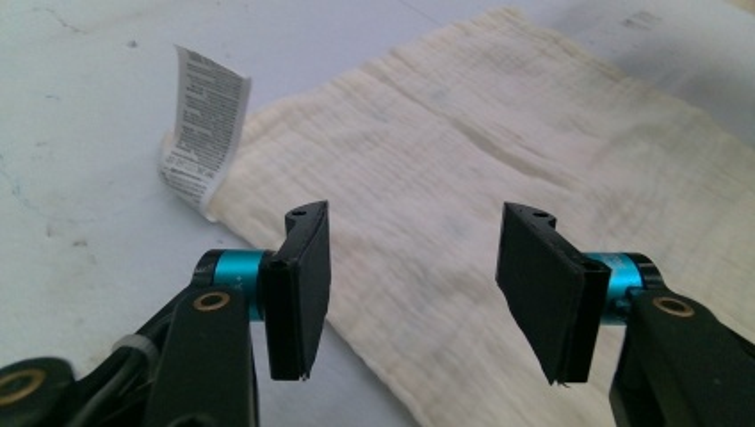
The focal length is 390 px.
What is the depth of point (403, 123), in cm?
23.4
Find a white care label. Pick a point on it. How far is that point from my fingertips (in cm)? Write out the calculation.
Where the fingertips would meet: pixel (410, 239), depth ≈ 11.4 cm
White care label: pixel (200, 146), depth ≈ 17.3 cm
Ahead = object depth - fingertip depth = 17.3 - 11.4 = 5.9 cm
Right of the fingertips ≈ -8.9 cm
Down from the fingertips ≈ -3.8 cm
Total distance = sqrt(ahead^2 + right^2 + down^2) = sqrt(5.9^2 + (-8.9)^2 + (-3.8)^2) = 11.3 cm
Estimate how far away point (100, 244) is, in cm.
16.4
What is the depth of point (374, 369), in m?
0.152
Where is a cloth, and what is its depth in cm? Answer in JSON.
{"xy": [483, 120], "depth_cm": 24.7}
